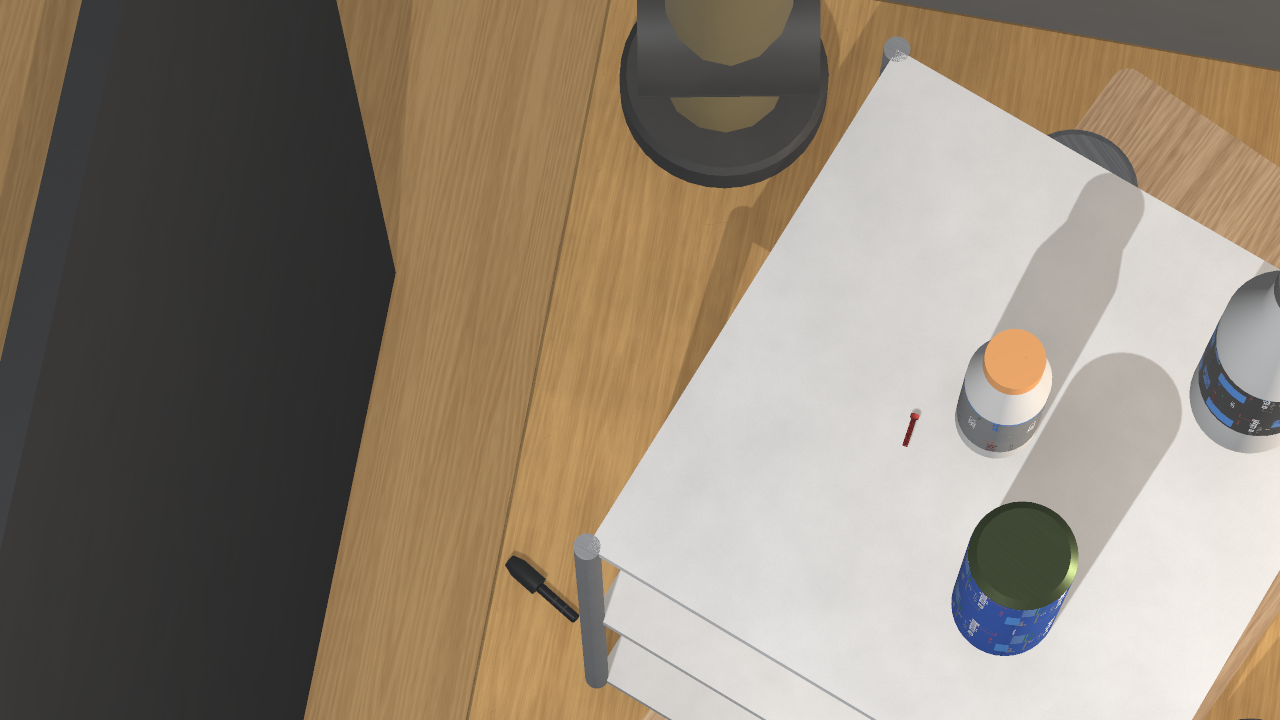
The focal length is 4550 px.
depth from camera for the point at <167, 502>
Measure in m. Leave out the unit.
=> 2.67
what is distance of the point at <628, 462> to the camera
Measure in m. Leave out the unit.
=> 2.72
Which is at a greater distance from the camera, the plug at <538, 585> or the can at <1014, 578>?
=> plug
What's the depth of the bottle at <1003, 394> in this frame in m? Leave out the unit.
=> 2.21
